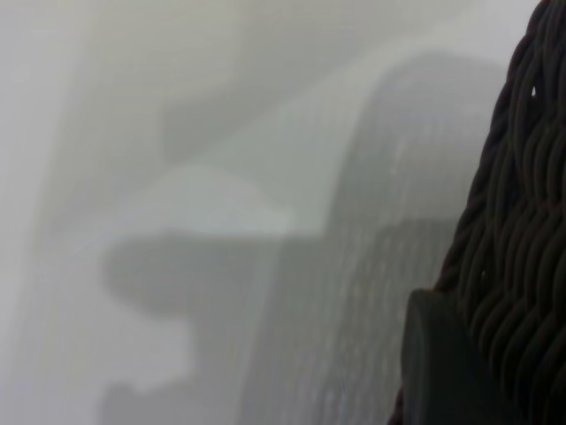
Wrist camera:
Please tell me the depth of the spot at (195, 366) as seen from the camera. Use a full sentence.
The range from the camera to the spot at (195, 366) is 22.2 cm.
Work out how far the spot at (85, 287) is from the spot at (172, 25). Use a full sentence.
The distance of the spot at (85, 287) from the spot at (172, 25) is about 11.8 cm.
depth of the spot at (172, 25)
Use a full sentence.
The spot at (172, 25) lies at roughly 23.7 cm from the camera.
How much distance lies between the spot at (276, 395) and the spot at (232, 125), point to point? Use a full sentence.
The real-world distance between the spot at (276, 395) and the spot at (232, 125) is approximately 11.5 cm.
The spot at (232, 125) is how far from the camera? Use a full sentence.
From the look of it, the spot at (232, 125) is 23.4 cm from the camera.
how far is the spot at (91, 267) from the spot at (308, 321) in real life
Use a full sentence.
As the crow flies, the spot at (308, 321) to the spot at (91, 267) is 9.2 cm.
